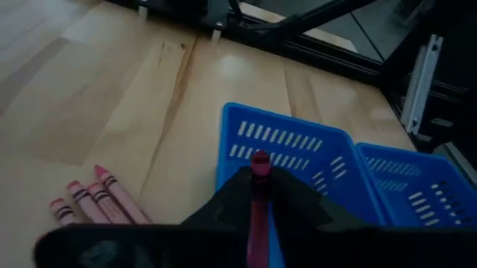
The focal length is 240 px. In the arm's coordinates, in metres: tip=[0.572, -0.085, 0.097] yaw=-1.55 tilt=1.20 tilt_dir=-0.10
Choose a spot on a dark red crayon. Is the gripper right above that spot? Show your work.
Dark red crayon: pixel (258, 205)
Going straight down, the gripper lands at: (262, 178)
Gap right in the image ≈ -0.002 m
Gap up in the image ≈ -0.014 m
Image right, in the arm's axes = (cos(yaw), sin(yaw)) = (cos(-1.55), sin(-1.55)) = (0.021, -1.000)
Image up, in the arm's axes = (-sin(yaw), cos(yaw)) = (1.000, 0.021)
Move = gap right × image right + gap up × image up = -0.002 × (0.021, -1.000) + (-0.014) × (1.000, 0.021) = (-0.014, 0.002) m
New position = tip + move = (0.572, -0.085) + (-0.014, 0.002) = (0.558, -0.083) m
Length of the move = √((-0.014)² + 0.002²) = 0.014 m
Lined up (within 0.02 m)? 0.014 < 0.02, so yes
